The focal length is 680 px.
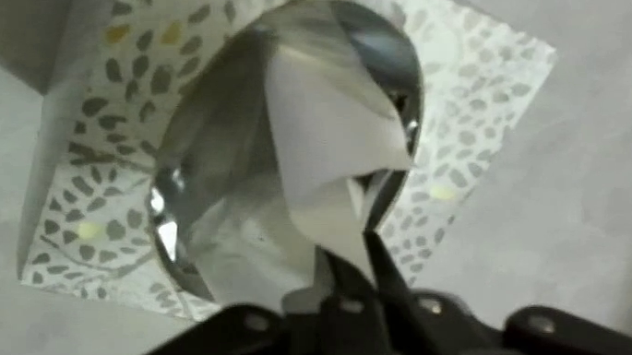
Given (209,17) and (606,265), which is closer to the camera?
(209,17)

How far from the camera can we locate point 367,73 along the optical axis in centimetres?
16.0

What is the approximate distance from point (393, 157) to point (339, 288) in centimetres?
3.2

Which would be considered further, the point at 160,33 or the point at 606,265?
the point at 606,265

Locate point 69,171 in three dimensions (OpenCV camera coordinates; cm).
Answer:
(-6.1, -0.2, 16.1)

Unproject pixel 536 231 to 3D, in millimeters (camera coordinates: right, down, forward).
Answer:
(119, 30, 386)

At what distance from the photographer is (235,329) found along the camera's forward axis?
116 millimetres

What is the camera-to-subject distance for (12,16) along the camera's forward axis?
0.263 m

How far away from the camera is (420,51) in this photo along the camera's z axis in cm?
16.6

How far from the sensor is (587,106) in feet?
1.156

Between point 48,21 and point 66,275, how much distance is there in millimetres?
135

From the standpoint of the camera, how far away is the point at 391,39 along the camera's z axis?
162 mm

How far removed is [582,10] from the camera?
325 mm

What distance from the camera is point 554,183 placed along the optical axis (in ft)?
1.220

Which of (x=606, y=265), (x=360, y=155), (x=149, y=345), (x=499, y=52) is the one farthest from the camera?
(x=606, y=265)

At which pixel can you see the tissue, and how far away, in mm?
(329,130), 149 mm

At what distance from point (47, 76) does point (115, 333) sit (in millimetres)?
148
